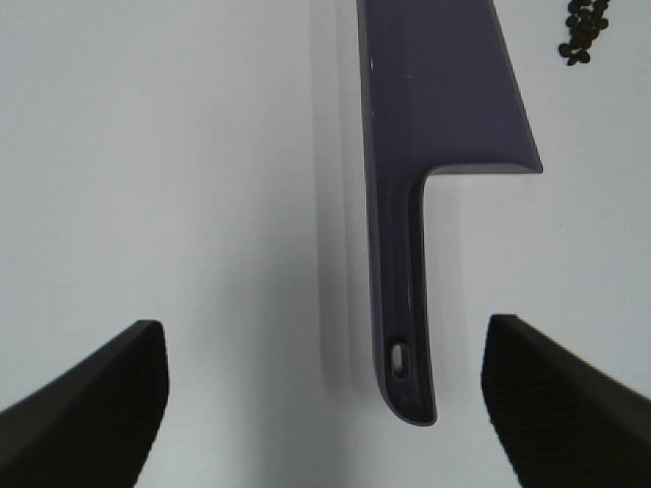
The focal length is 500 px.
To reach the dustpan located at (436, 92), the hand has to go right.
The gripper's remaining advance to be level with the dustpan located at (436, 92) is 24 centimetres.
